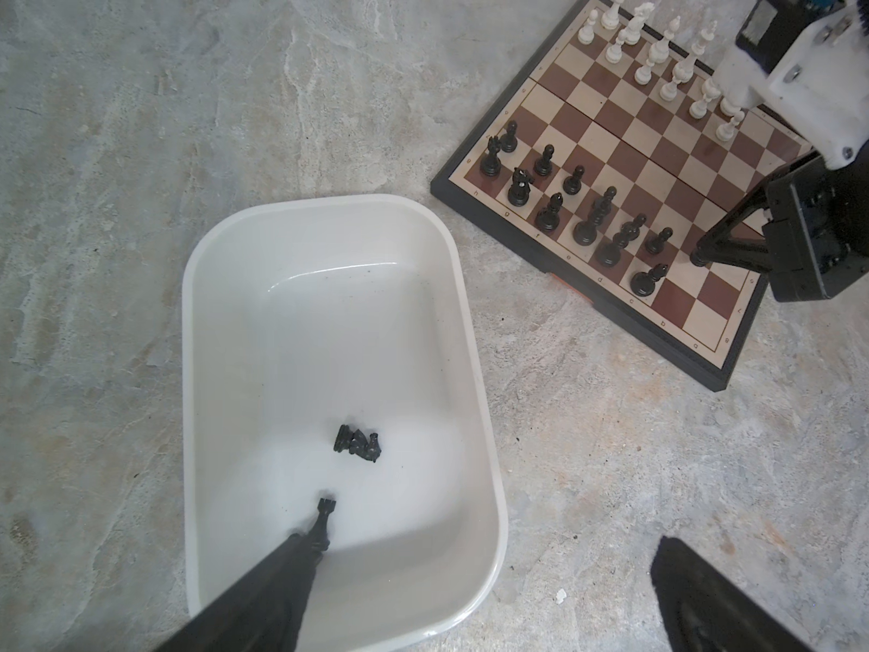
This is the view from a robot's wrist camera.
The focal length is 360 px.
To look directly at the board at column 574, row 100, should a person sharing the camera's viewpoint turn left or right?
Right
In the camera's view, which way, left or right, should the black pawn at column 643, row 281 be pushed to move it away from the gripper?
Right
